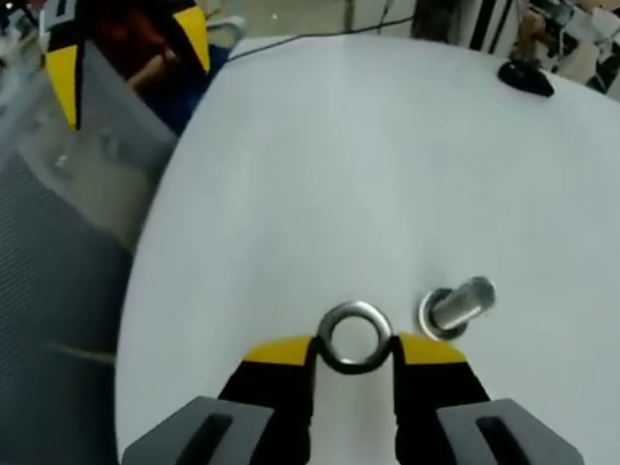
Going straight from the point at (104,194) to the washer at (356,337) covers 24.7 cm.
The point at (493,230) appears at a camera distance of 20.0 cm.
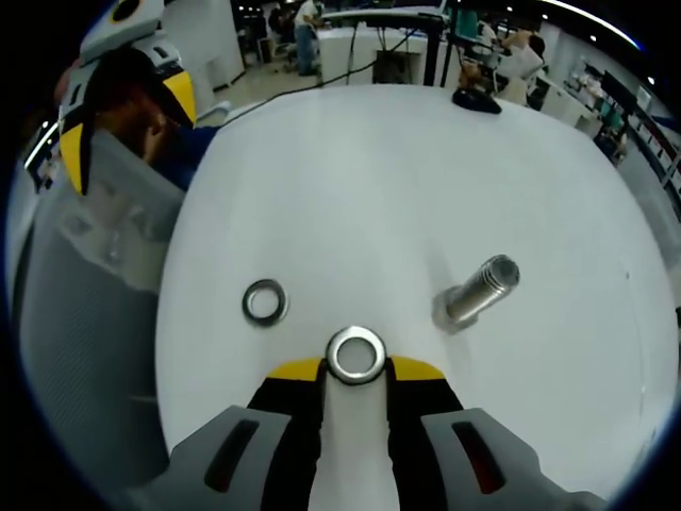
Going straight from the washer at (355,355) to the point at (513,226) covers 18.1 cm.
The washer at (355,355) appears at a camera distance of 13.1 cm.
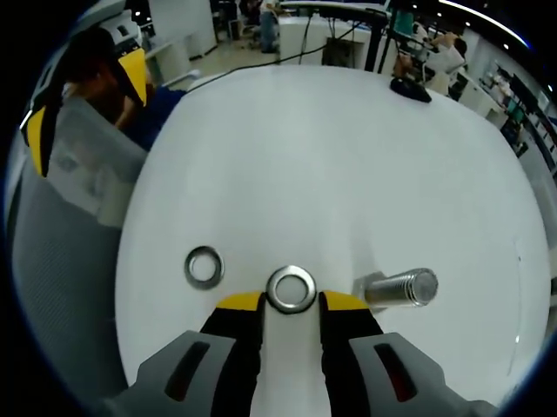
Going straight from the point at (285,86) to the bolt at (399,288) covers 30.8 cm.
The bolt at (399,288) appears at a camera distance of 7.1 cm.
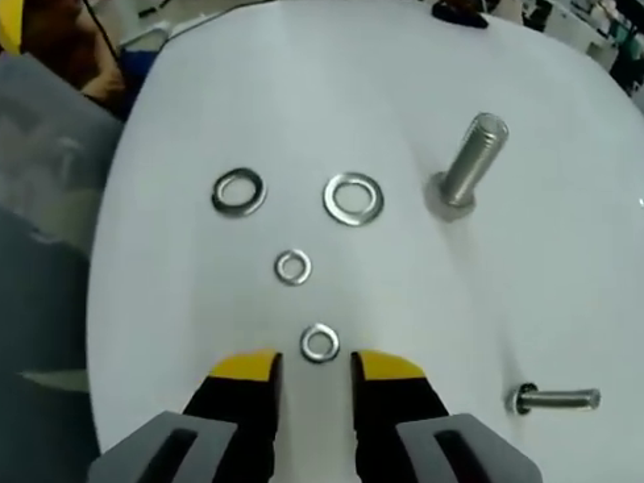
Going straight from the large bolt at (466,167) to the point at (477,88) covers 17.2 cm.
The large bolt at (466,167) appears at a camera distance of 12.4 cm.
